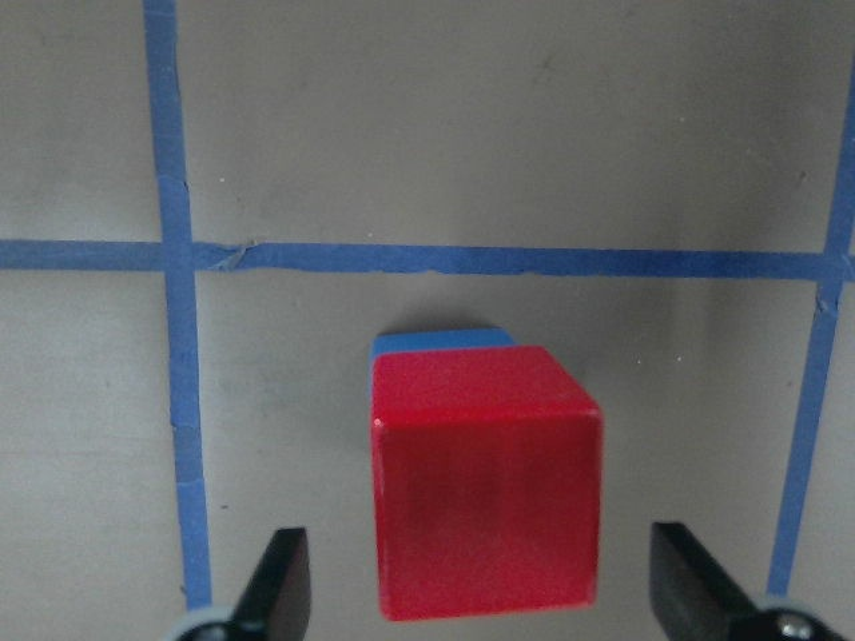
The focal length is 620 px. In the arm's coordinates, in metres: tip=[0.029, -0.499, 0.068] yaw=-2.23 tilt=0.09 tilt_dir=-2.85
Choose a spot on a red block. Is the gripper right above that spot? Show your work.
Red block: at (482, 481)
Spot straight below the gripper: (475, 544)
Offset right in the picture ≈ -0.001 m
Offset up in the picture ≈ 0.026 m
Picture right, in the arm's axes = (cos(yaw), sin(yaw)) = (cos(-2.23), sin(-2.23)) = (-0.612, -0.790)
Picture up, in the arm's axes = (-sin(yaw), cos(yaw)) = (0.790, -0.612)
Move = offset right · picture right + offset up · picture up = -0.001 · (-0.612, -0.790) + 0.026 · (0.790, -0.612) = (0.021, -0.015) m
Goal = tip + move = (0.029, -0.499) + (0.021, -0.015) = (0.050, -0.514) m
Distance to move = √(0.021² + (-0.015)²) = 0.026 m
Lined up (within 0.02 m)? 0.026 ≥ 0.02, so no
